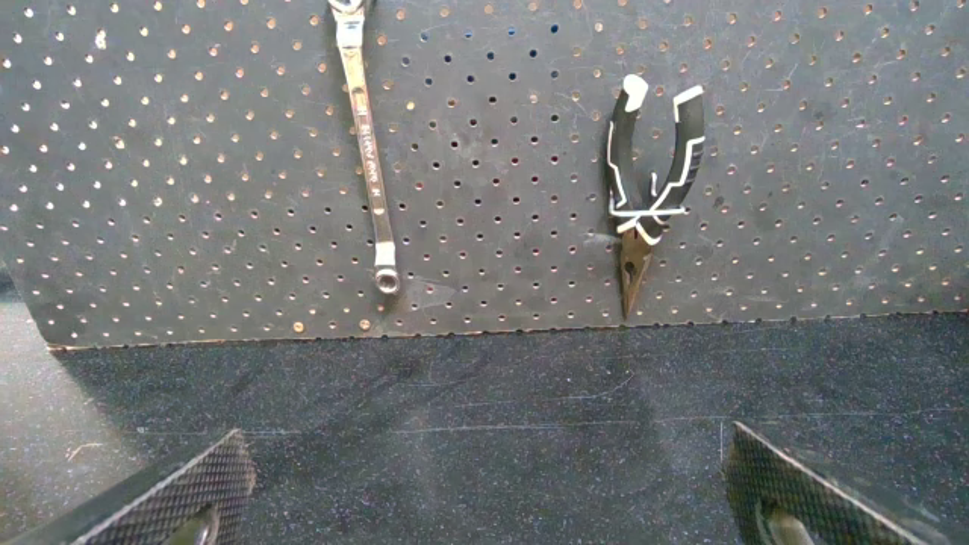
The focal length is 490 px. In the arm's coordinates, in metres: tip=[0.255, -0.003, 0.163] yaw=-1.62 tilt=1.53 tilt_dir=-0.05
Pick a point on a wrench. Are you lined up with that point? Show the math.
Wrench: at (368, 152)
Going straight down, the gripper lands: below the image
Error right in the image ≈ -0.082 m
Error up in the image ≈ 0.235 m
Image right, in the arm's axes = (cos(yaw), sin(yaw)) = (cos(-1.62), sin(-1.62)) = (-0.049, -0.999)
Image up, in the arm's axes = (-sin(yaw), cos(yaw)) = (0.999, -0.049)
Move = error right × image right + error up × image up = -0.082 × (-0.049, -0.999) + 0.235 × (0.999, -0.049) = (0.239, 0.070) m
New position = tip + move = (0.255, -0.003) + (0.239, 0.070) = (0.494, 0.067) m
Length of the move = √(0.239² + 0.070²) = 0.249 m
Lined up (within 0.02 m)? 0.249 ≥ 0.02, so no
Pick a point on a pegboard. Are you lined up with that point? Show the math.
Pegboard: at (183, 152)
Going straight down, the gripper lands: below the image
Error right in the image ≈ -0.209 m
Error up in the image ≈ 0.243 m
Image right, in the arm's axes = (cos(yaw), sin(yaw)) = (cos(-1.62), sin(-1.62)) = (-0.049, -0.999)
Image up, in the arm's axes = (-sin(yaw), cos(yaw)) = (0.999, -0.049)
Move = error right × image right + error up × image up = -0.209 × (-0.049, -0.999) + 0.243 × (0.999, -0.049) = (0.253, 0.197) m
New position = tip + move = (0.255, -0.003) + (0.253, 0.197) = (0.508, 0.194) m
Length of the move = √(0.253² + 0.197²) = 0.321 m
Lined up (within 0.02 m)? 0.321 ≥ 0.02, so no
